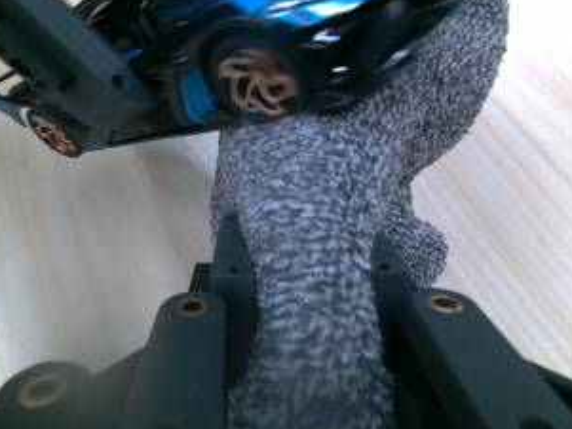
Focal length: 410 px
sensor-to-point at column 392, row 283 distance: 7.6cm.
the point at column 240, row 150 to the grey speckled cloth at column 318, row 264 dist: 3.2cm.
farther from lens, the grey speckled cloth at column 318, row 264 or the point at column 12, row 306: The point at column 12, row 306.
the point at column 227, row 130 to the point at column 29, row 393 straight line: 6.3cm.
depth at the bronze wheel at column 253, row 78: 9.1cm.
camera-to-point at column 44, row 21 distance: 7.9cm.
